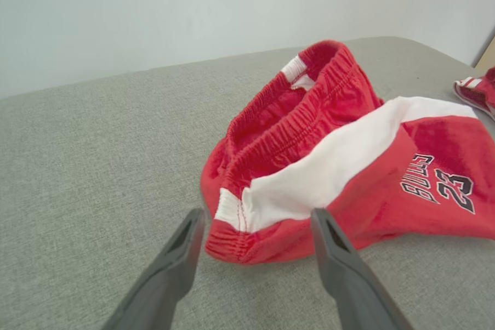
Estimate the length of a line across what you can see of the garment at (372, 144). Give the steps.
Physical size ≈ 21.5 cm
Edge pixels: (208, 159), (488, 134)
Size in the image = √((488 - 208)² + (159 - 134)²) = 281 px
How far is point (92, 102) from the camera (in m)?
0.259
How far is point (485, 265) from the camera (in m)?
0.186
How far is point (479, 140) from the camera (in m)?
0.198
